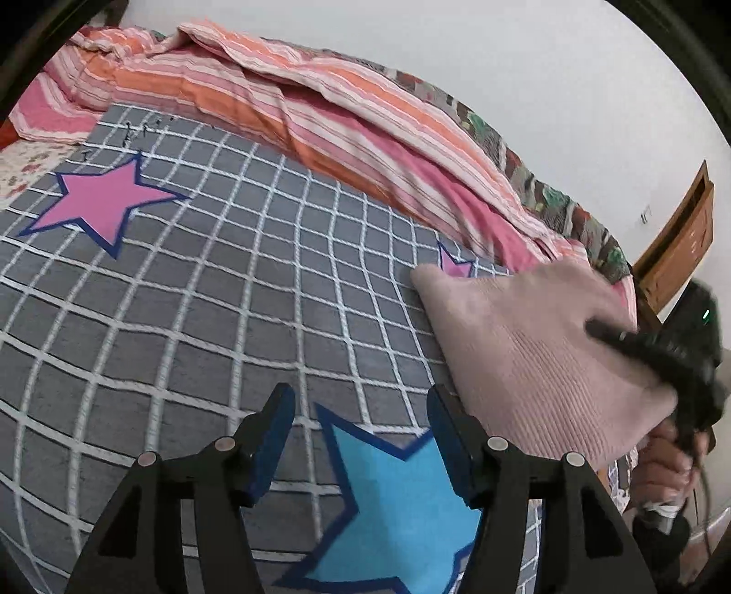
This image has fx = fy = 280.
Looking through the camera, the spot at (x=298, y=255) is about 26.8 centimeters away.
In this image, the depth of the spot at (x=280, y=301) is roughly 21.1 centimeters.
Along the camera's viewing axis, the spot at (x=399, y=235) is 38.1 centimeters out.
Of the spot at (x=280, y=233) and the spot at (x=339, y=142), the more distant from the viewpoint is the spot at (x=339, y=142).
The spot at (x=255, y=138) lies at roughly 31.5 centimeters from the camera.
